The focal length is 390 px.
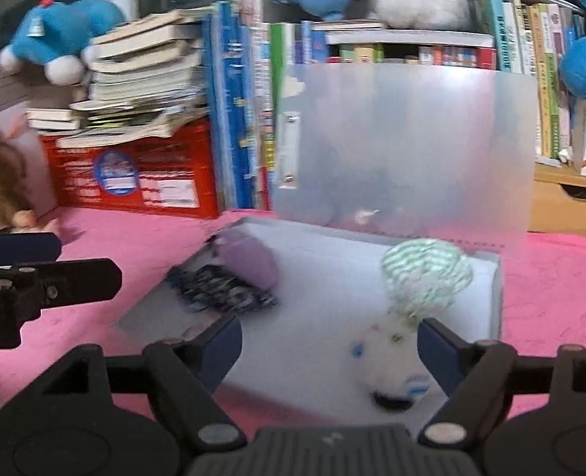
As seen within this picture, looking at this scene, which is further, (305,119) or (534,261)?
(305,119)

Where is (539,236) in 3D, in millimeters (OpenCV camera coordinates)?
(311, -1, 422)

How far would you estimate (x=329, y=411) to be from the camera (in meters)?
0.256

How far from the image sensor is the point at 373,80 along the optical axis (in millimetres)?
430

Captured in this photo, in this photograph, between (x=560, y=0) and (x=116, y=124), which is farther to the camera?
(x=116, y=124)

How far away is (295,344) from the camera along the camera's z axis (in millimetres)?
319

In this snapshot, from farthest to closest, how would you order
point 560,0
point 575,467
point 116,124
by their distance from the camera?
point 116,124
point 560,0
point 575,467

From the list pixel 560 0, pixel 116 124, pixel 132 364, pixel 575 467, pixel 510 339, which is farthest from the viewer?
pixel 116 124

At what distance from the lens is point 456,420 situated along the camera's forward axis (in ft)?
0.191

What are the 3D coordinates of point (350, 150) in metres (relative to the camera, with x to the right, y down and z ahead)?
(0.068, -0.107, 0.459)

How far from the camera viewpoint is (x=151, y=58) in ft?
1.533

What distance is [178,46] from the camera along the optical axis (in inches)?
17.63

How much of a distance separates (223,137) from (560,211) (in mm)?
455

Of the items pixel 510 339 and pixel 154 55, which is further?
pixel 154 55

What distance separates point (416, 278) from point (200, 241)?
0.946 feet

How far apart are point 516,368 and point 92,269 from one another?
0.166m

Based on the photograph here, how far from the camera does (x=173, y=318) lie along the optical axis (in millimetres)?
346

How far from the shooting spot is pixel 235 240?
370 millimetres

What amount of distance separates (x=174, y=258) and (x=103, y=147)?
0.854 feet

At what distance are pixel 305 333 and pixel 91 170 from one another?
49.7cm

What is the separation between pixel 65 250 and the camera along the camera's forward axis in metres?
0.501

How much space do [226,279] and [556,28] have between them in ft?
1.637

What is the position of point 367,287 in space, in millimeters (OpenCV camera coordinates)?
(72, 49, 376)
